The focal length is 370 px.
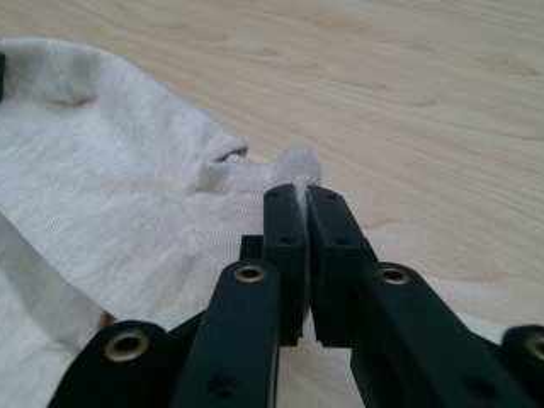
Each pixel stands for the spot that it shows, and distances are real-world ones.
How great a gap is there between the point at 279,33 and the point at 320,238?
0.843 feet

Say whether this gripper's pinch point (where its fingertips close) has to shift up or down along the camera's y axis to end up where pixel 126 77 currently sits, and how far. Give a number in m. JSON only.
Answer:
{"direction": "up", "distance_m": 0.059}

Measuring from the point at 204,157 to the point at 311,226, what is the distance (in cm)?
5.4

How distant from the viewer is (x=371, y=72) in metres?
0.253

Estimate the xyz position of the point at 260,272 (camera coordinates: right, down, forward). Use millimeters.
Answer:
(-2, 13, 71)

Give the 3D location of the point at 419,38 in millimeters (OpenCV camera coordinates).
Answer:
(110, -124, 276)

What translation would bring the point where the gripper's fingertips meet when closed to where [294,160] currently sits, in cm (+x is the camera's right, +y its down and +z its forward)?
(-0.1, -2.0, 0.7)

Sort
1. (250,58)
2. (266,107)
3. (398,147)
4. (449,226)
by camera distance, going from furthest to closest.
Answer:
(250,58), (266,107), (398,147), (449,226)

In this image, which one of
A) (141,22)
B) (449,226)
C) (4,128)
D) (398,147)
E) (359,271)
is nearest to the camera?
(359,271)

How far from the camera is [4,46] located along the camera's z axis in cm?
14.1

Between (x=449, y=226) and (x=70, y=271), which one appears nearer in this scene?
(x=70, y=271)

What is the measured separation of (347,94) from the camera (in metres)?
0.240

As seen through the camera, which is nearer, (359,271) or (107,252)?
(359,271)

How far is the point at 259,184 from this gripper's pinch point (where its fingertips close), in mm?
20

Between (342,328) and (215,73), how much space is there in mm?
228

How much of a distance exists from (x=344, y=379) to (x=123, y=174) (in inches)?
4.33

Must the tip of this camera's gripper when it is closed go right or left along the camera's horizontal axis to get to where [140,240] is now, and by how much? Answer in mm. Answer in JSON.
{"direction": "left", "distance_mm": 47}

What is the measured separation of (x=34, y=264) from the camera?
0.174 meters

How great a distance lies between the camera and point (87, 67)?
153 mm

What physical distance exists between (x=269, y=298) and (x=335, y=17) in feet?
0.979

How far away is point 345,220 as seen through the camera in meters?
0.087

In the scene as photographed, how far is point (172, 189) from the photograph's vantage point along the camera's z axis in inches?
4.85

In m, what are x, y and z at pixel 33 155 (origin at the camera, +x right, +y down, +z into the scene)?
(-0.090, -0.018, 0.139)

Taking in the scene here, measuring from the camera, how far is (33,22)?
332 mm

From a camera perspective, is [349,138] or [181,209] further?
[349,138]

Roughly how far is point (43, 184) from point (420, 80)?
0.226 m

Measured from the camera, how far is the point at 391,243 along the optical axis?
0.170 metres
